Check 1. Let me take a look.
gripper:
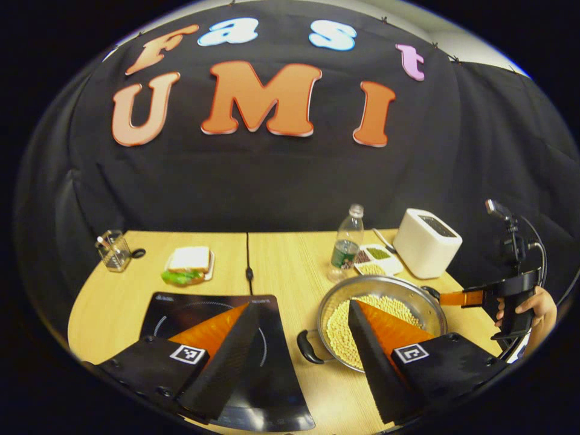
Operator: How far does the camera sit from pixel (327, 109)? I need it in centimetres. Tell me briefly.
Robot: Approximately 47.5 centimetres.
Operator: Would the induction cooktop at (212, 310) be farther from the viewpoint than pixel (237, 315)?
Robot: yes
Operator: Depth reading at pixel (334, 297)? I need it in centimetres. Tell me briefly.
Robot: The camera is 34.5 centimetres from pixel (334, 297).
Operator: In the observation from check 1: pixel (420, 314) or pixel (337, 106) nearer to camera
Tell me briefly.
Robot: It's pixel (420, 314).
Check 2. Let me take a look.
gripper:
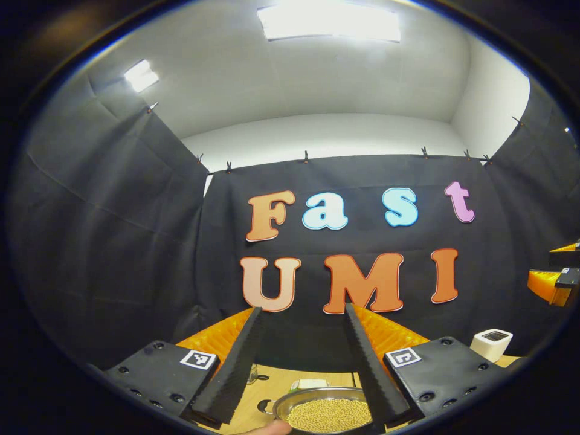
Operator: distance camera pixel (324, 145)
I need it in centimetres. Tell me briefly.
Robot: That's 194.7 centimetres.
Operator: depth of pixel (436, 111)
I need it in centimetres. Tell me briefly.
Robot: Maybe 171.5 centimetres.
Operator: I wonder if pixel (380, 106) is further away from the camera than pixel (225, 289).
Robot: yes
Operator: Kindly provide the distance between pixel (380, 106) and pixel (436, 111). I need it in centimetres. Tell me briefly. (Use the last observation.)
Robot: Just about 91.1 centimetres.
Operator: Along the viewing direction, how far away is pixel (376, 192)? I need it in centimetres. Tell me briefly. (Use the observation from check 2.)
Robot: 88.7 centimetres.
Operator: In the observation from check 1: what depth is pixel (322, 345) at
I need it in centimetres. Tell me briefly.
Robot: Estimated at 27.7 centimetres.
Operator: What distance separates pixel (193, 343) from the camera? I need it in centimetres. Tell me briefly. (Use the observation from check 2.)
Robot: It's 7.8 centimetres away.
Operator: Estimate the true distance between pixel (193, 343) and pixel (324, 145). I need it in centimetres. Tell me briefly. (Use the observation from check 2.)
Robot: Close to 215.9 centimetres.
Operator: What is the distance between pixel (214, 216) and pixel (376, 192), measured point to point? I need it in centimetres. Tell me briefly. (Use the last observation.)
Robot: That's roughly 88.7 centimetres.
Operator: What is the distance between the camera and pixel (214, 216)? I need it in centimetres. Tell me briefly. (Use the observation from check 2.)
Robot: I'd estimate 103.0 centimetres.
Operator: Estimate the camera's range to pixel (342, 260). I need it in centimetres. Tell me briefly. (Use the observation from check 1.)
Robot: 40.9 centimetres.
